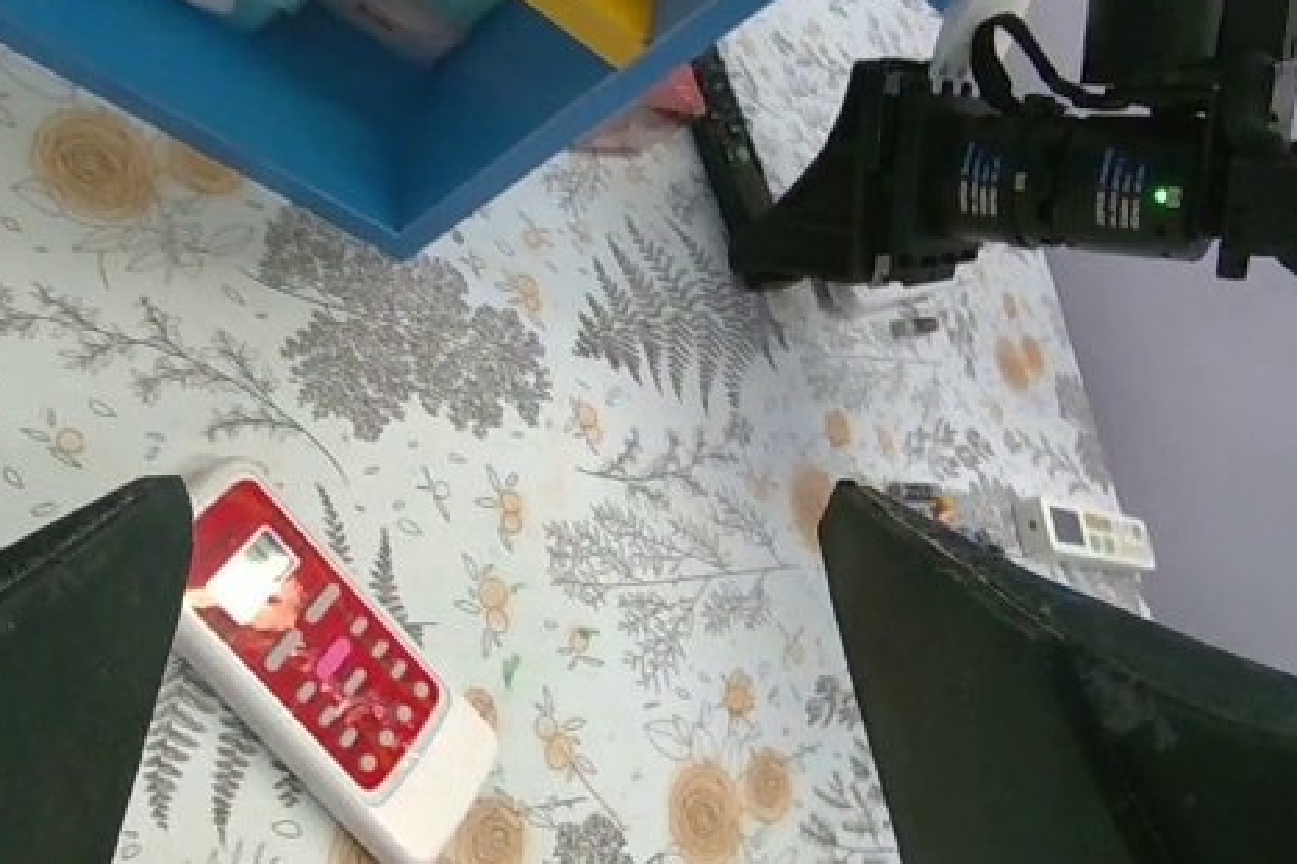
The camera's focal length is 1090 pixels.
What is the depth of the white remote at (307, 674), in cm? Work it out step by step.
Real size ≈ 5.1 cm
Edges: (252, 729), (378, 607)
Apparent size = √((378 − 252)² + (729 − 607)²) = 175 px
Distance from the camera = focal length × real size / apparent size = 1090 × 5.1 / 175 = 31.8 cm
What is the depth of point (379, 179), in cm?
40.5
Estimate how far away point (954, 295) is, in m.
0.71
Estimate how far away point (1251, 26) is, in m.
0.39
